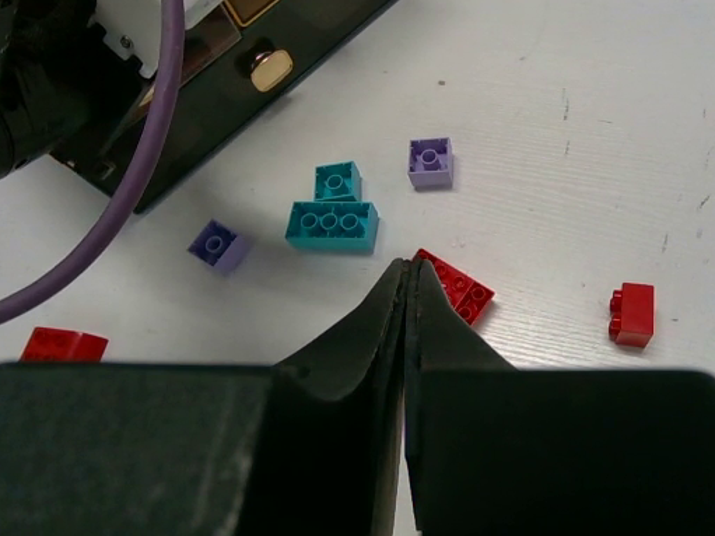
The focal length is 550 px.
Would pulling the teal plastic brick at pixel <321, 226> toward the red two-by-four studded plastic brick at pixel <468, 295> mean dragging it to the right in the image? Yes.
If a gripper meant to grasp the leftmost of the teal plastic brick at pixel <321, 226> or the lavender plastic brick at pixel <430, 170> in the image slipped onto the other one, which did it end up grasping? The lavender plastic brick.
